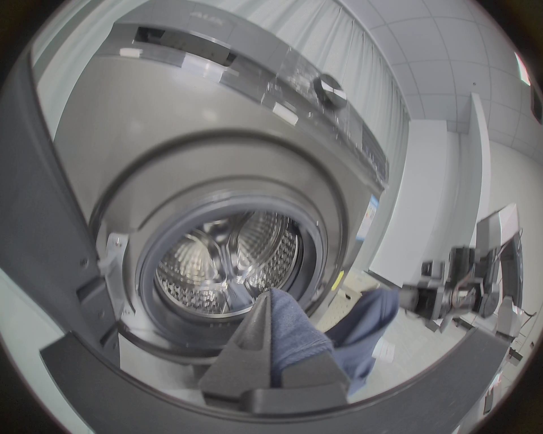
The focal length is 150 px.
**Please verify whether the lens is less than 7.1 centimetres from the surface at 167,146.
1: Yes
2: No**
2

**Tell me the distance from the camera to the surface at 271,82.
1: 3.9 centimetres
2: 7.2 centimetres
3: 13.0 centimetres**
3

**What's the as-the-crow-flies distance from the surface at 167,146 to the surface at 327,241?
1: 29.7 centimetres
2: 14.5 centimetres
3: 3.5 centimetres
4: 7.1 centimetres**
1

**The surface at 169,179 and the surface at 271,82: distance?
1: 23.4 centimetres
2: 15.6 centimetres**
2

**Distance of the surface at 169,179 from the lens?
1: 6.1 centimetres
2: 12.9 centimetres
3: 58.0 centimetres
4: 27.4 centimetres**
2

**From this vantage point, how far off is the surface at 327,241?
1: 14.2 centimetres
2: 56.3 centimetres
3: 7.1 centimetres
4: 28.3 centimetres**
4

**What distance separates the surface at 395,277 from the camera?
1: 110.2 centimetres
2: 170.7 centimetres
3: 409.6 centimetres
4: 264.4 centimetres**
2

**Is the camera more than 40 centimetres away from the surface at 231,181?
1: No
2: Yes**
1

